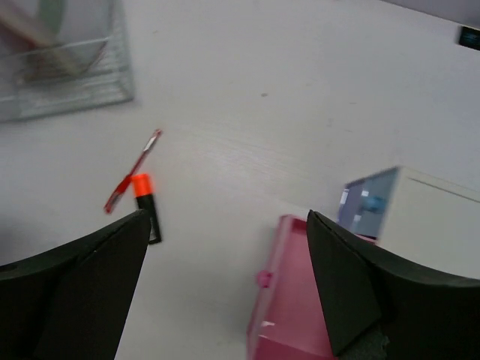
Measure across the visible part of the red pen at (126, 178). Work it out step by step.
Physical size ≈ 14.9 cm
Opposite edges: (105, 211), (159, 130)
Size in pixels = √((159 - 105)² + (211 - 130)²) = 97 px
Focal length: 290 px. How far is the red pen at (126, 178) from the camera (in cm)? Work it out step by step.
Depth = focal length × physical size / size in pixels = 290 × 14.9 / 97 = 44.5 cm
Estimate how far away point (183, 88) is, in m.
0.468
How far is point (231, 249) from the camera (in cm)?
44.1
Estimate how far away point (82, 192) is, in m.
0.451
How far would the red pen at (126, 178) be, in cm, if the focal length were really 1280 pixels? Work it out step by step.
Depth = focal length × physical size / size in pixels = 1280 × 14.9 / 97 = 196.6 cm
